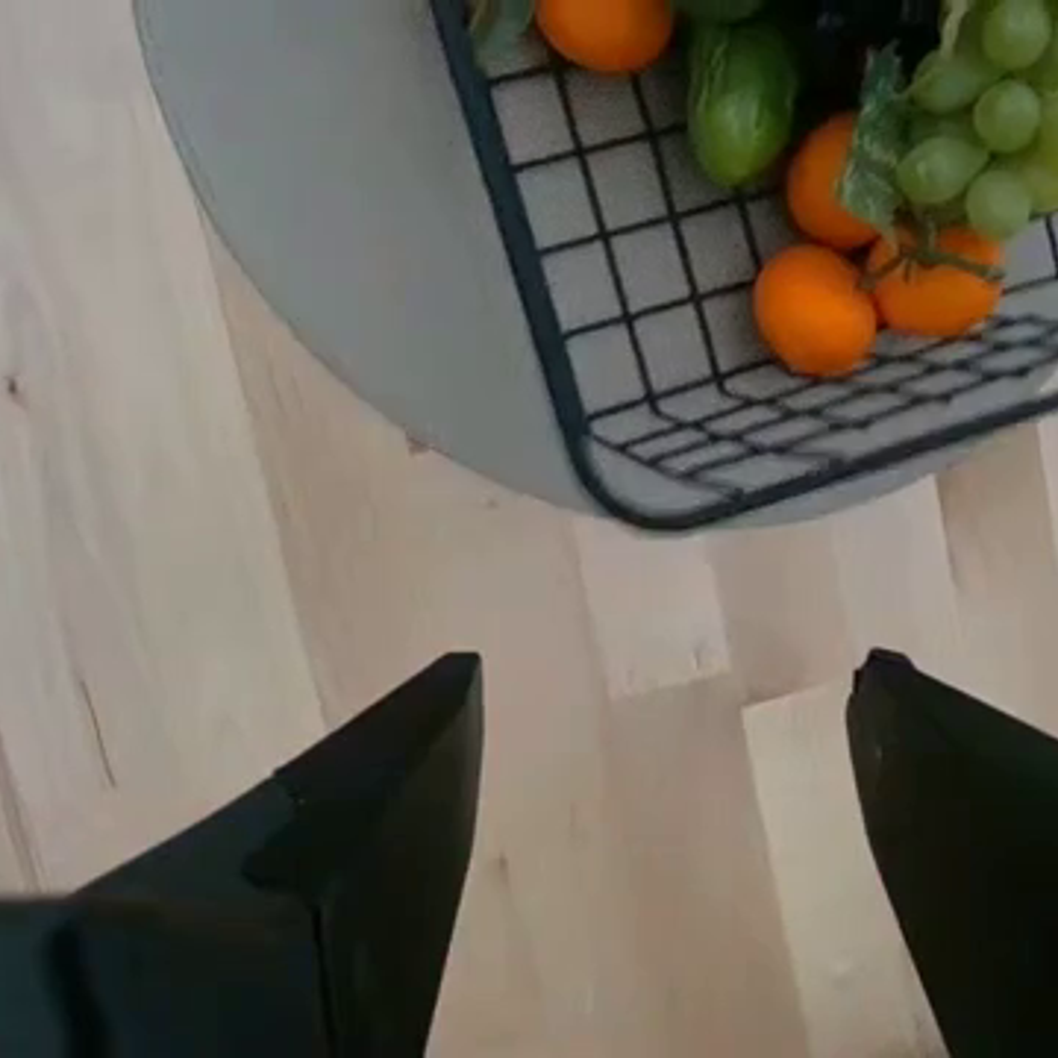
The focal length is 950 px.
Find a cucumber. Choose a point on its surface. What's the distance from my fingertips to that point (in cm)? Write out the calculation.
Where the fingertips would meet: pixel (684, 690), depth ≈ 10.9 cm
Cucumber: pixel (747, 83), depth ≈ 29.3 cm
Forward = object depth - fingertip depth = 29.3 - 10.9 = 18.4 cm
Right of the fingertips ≈ 3.8 cm
Down from the fingertips ≈ -15.7 cm
Total distance = √(forward² + right² + down²) = √(18.4² + 3.8² + (-15.7)²) = 24.5 cm
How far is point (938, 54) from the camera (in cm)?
26.5
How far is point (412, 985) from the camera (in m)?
0.076
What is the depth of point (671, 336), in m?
0.336
